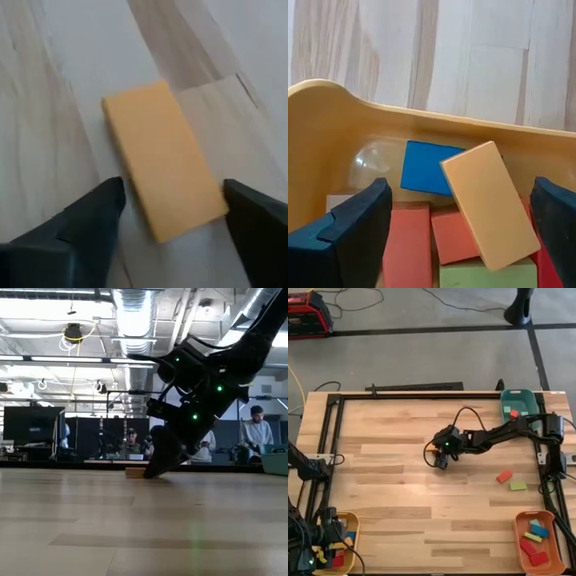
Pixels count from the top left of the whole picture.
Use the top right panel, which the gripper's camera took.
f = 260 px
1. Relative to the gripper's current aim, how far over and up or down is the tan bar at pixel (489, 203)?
2 cm right; 2 cm down
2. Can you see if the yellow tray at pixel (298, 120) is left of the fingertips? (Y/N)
Y
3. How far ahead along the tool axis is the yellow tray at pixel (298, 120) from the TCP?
3 cm
